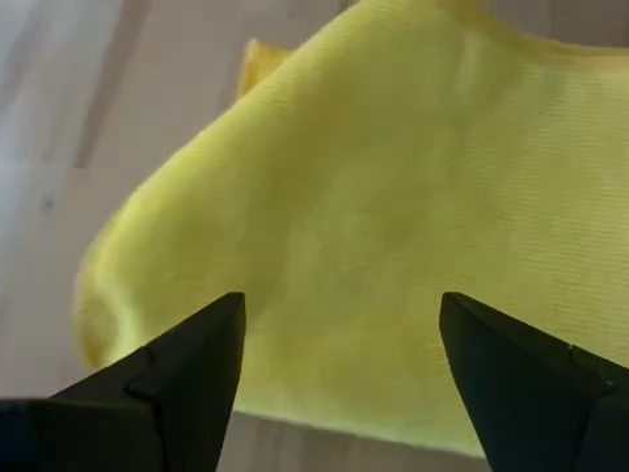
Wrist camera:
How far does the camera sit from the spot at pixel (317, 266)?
About 145 mm.

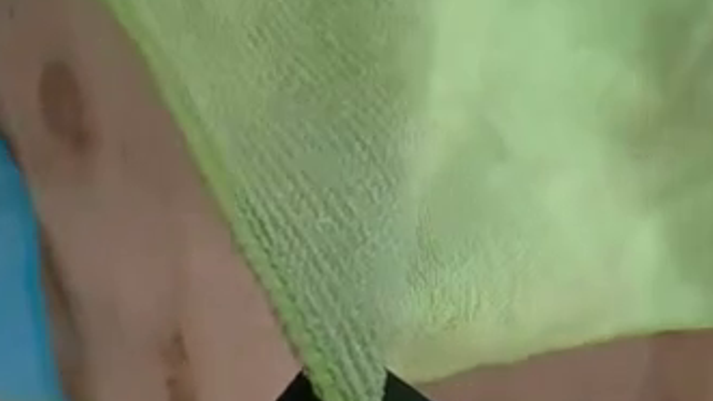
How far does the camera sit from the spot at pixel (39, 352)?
About 250 mm.

